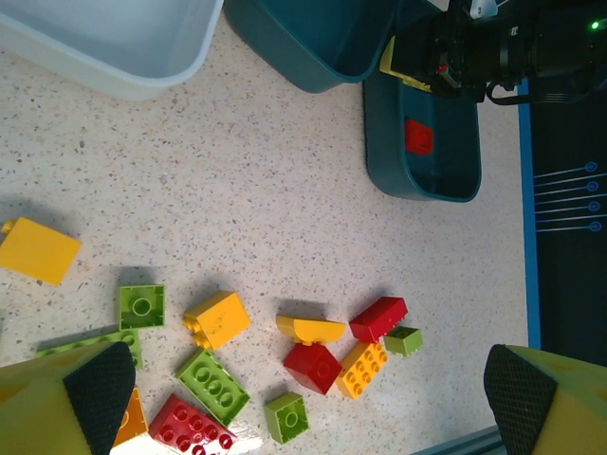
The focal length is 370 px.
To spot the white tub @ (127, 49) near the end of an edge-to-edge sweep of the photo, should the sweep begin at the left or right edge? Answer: right
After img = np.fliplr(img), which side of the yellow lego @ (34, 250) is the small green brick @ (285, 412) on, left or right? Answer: left
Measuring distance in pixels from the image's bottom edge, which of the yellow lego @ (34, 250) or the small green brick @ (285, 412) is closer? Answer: the small green brick
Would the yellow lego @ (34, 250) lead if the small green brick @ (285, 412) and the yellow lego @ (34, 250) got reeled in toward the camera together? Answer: yes
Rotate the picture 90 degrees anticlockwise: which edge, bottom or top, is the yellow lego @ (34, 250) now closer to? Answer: bottom
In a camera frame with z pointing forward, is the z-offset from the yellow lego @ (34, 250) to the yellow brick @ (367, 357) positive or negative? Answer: positive
